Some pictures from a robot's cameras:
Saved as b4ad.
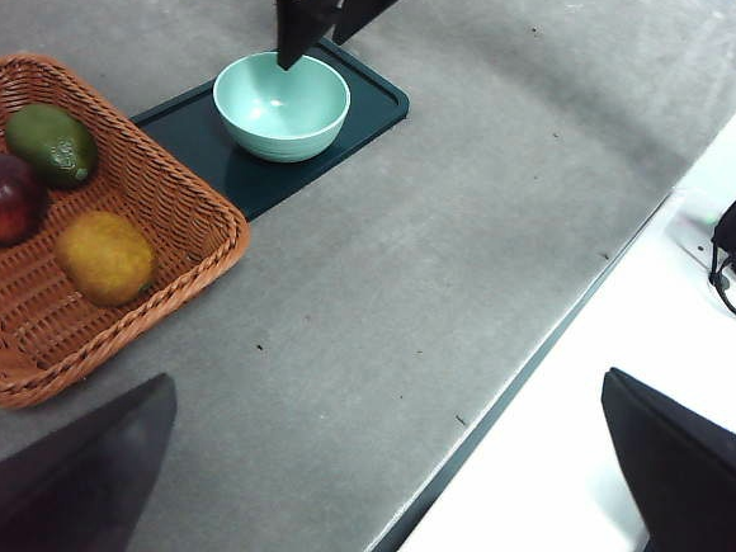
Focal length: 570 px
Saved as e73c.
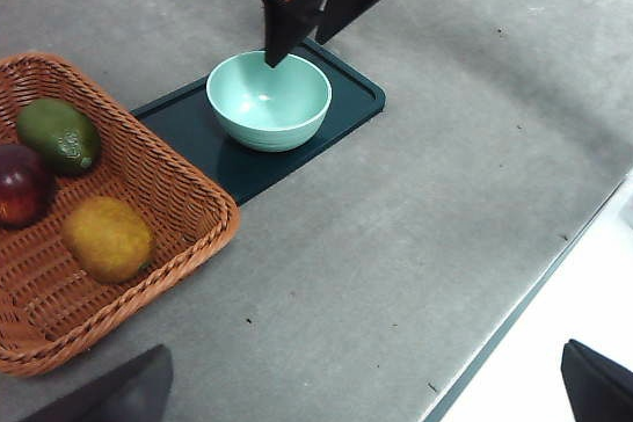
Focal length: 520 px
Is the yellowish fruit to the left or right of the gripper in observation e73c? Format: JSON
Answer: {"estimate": "left"}
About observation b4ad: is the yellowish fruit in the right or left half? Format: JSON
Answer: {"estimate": "left"}
